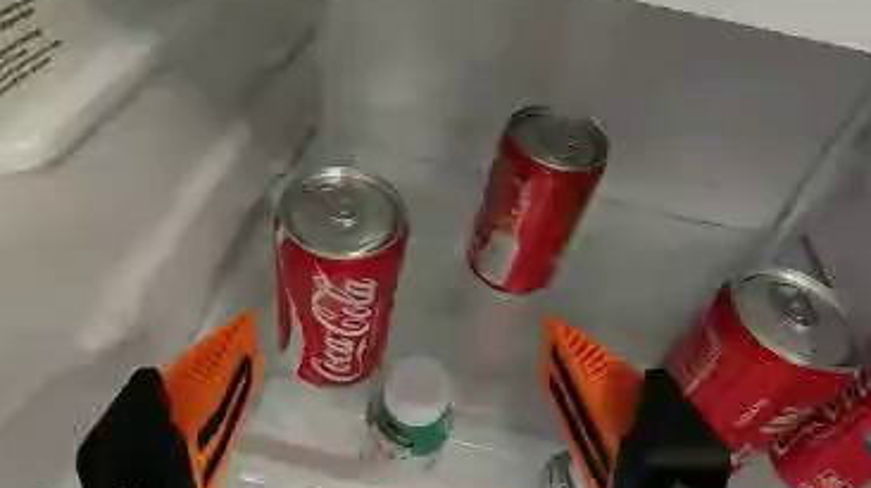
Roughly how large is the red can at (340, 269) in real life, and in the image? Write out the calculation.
True size ~ 10.9 cm
Endpoints: (340, 167), (340, 384)
Apparent size = 384 - 167 = 217 px
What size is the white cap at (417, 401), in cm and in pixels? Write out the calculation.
True size ~ 4.1 cm
Endpoints: (417, 355), (417, 427)
Apparent size = 427 - 355 = 72 px
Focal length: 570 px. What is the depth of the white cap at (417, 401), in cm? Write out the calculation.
Distance = focal length * true size / apparent size = 570 * 4.1 / 72 = 32.5 cm
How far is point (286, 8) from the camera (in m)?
0.325
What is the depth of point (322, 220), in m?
0.239
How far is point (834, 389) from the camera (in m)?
0.219
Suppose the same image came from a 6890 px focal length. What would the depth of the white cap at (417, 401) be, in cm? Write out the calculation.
Distance = focal length * true size / apparent size = 6890 * 4.1 / 72 = 392.3 cm
